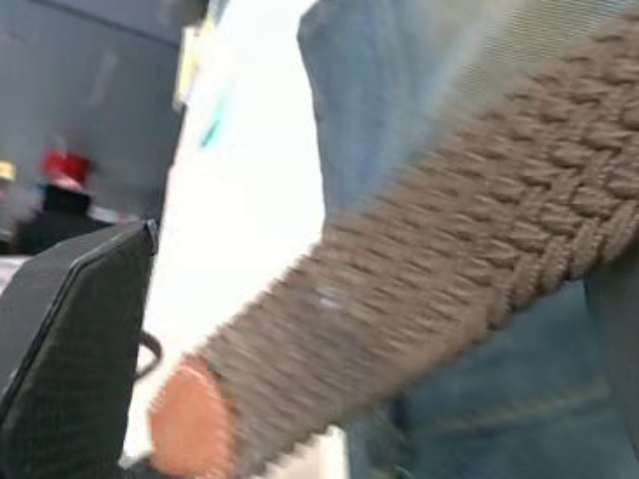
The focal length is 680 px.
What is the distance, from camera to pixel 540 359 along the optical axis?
0.160 metres

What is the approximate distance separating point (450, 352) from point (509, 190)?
0.088 feet

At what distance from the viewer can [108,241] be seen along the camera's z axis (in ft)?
0.292

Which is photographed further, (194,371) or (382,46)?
(382,46)

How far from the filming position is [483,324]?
0.323ft

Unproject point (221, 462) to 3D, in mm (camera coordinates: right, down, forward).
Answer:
(-20, 45, 137)

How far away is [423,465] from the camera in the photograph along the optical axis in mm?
194

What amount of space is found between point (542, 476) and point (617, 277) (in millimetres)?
81

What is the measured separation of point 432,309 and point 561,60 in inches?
1.65

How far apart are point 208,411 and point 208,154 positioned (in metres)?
0.541

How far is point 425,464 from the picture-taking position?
0.194 meters

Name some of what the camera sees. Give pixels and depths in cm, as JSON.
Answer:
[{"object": "braided belt", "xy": [571, 185], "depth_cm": 8.6}]

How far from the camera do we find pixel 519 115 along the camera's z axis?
9.3 centimetres

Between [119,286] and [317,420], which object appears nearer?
[119,286]

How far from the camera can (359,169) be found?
0.958 ft

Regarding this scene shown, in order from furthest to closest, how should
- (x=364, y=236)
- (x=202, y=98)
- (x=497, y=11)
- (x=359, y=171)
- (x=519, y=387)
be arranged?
(x=202, y=98)
(x=359, y=171)
(x=497, y=11)
(x=519, y=387)
(x=364, y=236)

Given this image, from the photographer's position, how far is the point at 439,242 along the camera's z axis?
0.340 feet

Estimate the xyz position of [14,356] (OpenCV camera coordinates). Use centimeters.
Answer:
(-2.9, 1.1, 6.5)
